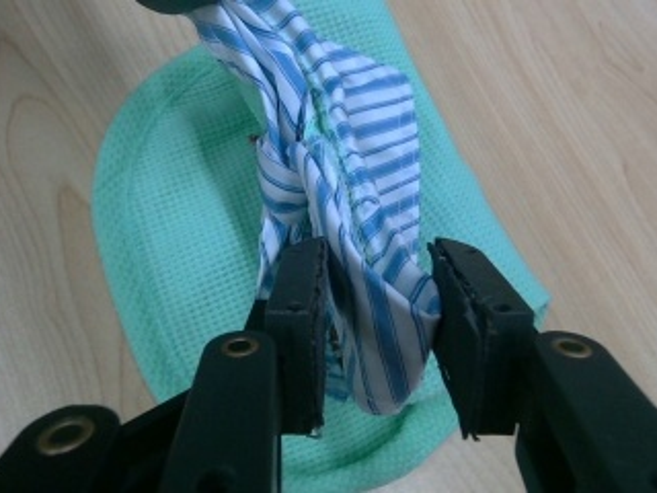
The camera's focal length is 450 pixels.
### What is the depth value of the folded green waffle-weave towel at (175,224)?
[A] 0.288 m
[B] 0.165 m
B

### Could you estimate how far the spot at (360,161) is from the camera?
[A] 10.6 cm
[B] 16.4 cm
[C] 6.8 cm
A

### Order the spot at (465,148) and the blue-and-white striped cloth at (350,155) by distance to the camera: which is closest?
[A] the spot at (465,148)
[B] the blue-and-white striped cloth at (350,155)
B

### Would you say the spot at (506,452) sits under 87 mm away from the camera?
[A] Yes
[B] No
B

